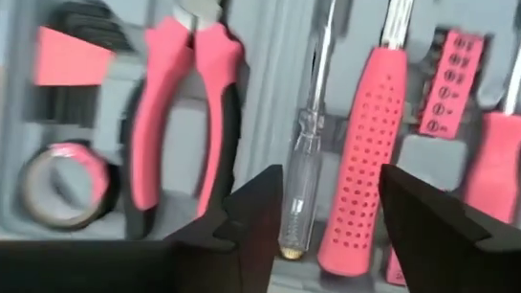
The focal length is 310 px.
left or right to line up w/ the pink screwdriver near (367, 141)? right
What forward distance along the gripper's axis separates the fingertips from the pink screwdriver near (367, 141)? approximately 3.1 cm
